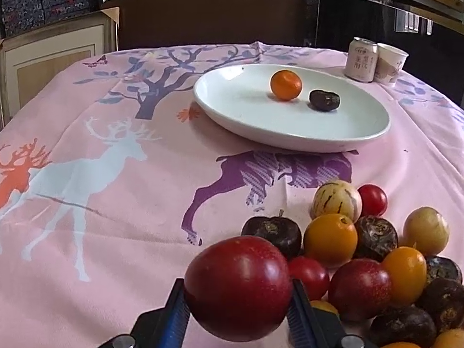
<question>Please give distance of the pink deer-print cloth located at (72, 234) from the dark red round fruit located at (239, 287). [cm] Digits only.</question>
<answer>16.9</answer>
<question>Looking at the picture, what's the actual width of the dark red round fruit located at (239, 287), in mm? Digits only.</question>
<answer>39</answer>
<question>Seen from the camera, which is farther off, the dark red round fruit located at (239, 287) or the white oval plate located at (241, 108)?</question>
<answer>white oval plate</answer>
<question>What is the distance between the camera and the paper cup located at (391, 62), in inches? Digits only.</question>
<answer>19.8</answer>
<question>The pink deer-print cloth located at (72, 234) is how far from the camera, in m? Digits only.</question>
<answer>0.206</answer>
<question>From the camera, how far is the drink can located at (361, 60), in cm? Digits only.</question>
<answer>51.0</answer>
